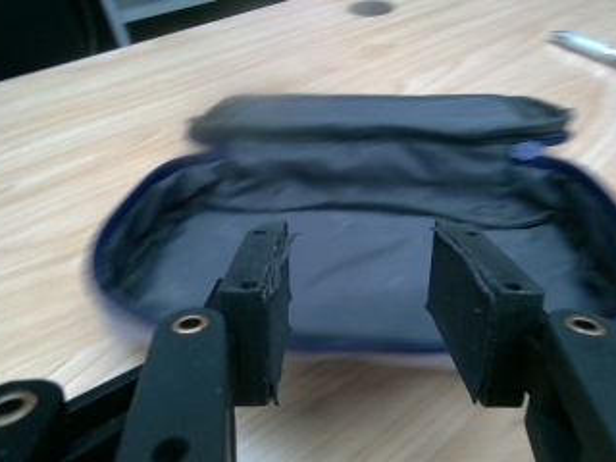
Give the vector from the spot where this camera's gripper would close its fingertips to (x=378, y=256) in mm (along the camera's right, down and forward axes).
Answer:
(21, 6, 88)

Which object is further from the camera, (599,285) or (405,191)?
(405,191)

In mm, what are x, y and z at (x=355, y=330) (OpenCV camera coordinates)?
(20, 42, 176)

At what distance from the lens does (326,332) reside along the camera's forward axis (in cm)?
17.6

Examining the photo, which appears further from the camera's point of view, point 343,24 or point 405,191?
point 343,24

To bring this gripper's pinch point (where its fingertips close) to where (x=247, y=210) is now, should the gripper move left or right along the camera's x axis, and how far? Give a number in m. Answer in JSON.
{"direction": "left", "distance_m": 0.046}

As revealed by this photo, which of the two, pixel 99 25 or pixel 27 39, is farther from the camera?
pixel 99 25

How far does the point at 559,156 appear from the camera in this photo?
0.256 metres

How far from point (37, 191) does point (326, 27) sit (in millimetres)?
307

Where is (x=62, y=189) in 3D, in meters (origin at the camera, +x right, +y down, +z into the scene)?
(-0.159, -0.027, 0.272)

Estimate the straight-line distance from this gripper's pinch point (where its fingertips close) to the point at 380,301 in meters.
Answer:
0.079

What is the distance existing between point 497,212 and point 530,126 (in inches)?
2.35

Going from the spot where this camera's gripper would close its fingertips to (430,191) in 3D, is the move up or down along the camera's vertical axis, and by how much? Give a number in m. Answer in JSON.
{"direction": "up", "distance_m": 0.028}

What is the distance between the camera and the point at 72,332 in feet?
0.650

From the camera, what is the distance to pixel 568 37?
35.3cm

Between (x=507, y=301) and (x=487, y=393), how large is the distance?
1.9 cm

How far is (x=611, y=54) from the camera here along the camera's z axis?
0.325 metres

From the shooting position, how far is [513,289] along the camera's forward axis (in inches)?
2.86

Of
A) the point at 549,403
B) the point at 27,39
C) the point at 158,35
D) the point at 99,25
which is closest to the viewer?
the point at 549,403

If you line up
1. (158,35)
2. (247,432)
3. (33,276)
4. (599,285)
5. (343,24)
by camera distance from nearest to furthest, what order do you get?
(247,432) → (599,285) → (33,276) → (343,24) → (158,35)

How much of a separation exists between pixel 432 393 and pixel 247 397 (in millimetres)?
113

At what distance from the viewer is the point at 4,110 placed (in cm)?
35.2

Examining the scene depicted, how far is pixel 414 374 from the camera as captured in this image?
0.173 meters

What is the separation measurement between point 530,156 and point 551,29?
0.805 ft

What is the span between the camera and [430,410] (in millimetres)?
162

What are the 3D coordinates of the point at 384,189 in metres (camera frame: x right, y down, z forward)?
(0.042, -0.023, 0.229)

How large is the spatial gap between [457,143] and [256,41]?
0.268 m
